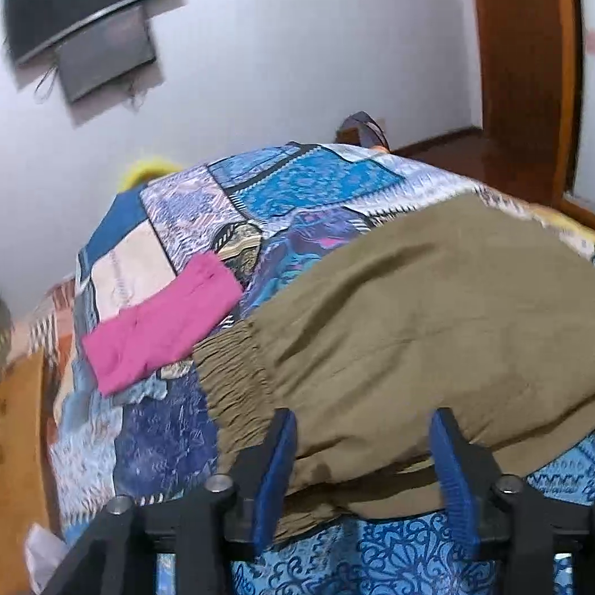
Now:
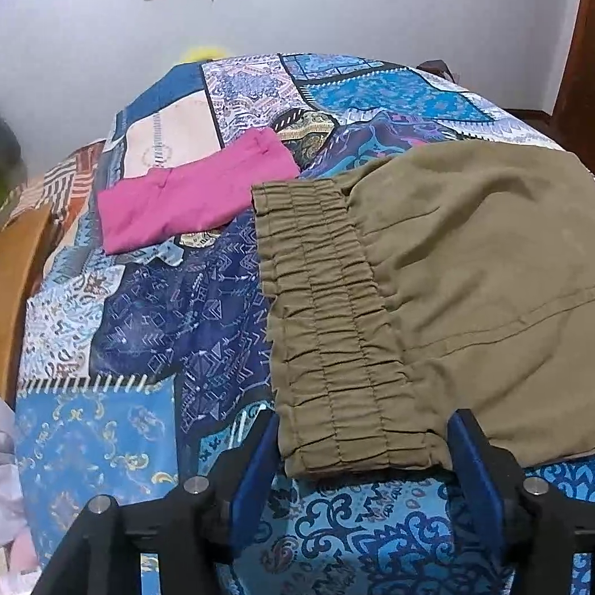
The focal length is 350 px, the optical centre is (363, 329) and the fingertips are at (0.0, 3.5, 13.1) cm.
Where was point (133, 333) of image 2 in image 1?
[143, 464]
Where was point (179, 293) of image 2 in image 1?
[170, 425]
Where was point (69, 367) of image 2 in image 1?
[100, 499]
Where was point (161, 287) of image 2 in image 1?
[155, 421]
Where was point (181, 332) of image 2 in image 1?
[179, 457]
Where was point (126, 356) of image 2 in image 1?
[142, 483]
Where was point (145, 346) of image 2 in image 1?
[155, 473]
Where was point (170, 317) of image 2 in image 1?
[168, 446]
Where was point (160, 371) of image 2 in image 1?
[171, 489]
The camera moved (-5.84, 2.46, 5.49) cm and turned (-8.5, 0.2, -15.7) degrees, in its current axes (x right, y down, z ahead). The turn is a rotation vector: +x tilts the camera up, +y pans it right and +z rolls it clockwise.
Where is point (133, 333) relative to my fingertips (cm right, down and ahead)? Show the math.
Match in image 1: (143, 464)
Lens distortion: too large to triangulate
Estimated depth ≈ 23.1 cm
Right of the camera ≈ -18.1 cm
Down from the camera ≈ 0.3 cm
From the fingertips = (right, down, depth) - fingertips = (-18.1, 0.3, 23.1) - (0.0, 3.5, 13.1) = (-18.1, -3.2, 10.0) cm
Between the fingers? no
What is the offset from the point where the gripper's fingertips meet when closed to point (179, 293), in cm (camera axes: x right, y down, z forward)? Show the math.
Match in image 1: (170, 425)
Lens distortion: too large to triangulate
Estimated depth ≈ 26.1 cm
Right of the camera ≈ -15.3 cm
Down from the camera ≈ -3.0 cm
From the fingertips = (right, down, depth) - fingertips = (-15.3, -3.0, 26.1) - (0.0, 3.5, 13.1) = (-15.3, -6.5, 13.0) cm
Between the fingers? no
